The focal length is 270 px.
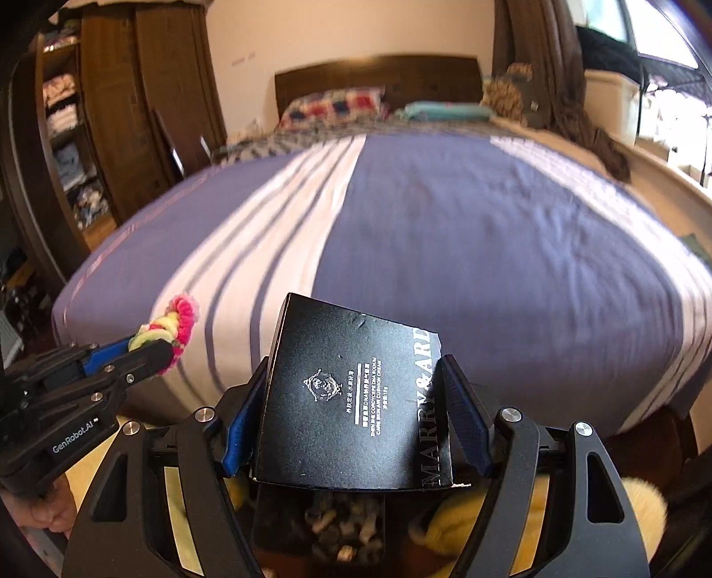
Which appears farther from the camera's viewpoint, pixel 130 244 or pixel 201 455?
pixel 130 244

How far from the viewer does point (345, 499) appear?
18.23 inches

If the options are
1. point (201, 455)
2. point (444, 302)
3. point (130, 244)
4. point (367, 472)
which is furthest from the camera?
point (130, 244)

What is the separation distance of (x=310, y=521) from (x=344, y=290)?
526mm

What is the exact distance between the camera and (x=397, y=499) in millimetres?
448

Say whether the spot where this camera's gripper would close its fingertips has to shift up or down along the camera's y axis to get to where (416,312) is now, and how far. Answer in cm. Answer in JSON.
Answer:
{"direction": "up", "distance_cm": 2.2}

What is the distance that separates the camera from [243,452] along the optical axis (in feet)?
0.220

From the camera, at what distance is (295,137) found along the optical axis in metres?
1.300

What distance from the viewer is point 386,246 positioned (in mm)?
271

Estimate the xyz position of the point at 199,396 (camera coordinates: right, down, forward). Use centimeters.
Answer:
(-17.7, 11.7, 25.9)

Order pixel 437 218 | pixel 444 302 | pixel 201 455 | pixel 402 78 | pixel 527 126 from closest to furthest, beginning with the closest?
pixel 201 455, pixel 444 302, pixel 437 218, pixel 527 126, pixel 402 78

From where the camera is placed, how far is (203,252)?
13.29 inches

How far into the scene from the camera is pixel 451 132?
36.00 inches

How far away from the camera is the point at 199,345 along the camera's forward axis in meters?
0.234

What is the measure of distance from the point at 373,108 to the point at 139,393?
1637mm

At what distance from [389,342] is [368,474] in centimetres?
5.1

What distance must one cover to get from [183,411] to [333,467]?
1.145 feet

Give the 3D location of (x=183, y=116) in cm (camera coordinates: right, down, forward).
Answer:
(-121.2, -124.3, 134.2)

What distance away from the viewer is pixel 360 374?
0.305 ft

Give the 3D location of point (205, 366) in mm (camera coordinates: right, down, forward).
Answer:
(-147, 71, 234)

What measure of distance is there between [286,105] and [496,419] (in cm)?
217.8

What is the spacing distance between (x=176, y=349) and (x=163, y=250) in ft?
1.094

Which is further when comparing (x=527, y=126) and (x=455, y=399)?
(x=527, y=126)

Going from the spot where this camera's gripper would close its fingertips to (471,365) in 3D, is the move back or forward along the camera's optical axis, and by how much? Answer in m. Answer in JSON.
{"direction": "forward", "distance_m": 0.060}

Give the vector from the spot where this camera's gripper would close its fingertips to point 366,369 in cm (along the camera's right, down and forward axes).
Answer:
(0.3, -1.0, -3.4)

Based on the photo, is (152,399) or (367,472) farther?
(152,399)

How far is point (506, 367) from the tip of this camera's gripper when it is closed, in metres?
0.129
